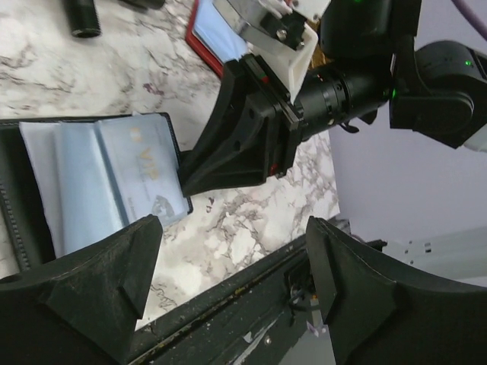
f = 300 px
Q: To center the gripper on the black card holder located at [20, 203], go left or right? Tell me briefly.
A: Pretty sure it's left.
